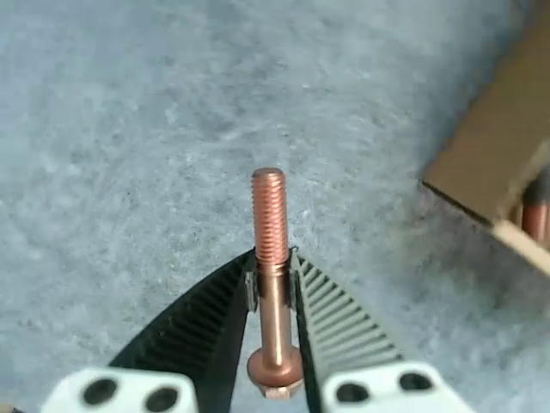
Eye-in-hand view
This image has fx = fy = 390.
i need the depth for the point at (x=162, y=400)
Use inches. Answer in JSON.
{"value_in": 2.9}
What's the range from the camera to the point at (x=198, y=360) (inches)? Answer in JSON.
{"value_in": 3.4}
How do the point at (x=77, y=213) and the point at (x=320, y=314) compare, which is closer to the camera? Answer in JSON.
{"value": "point at (x=320, y=314)"}
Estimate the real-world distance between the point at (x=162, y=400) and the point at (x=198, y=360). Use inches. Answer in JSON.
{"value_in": 0.5}
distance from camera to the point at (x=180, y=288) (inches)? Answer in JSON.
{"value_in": 6.8}
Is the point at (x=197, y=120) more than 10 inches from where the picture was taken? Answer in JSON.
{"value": false}
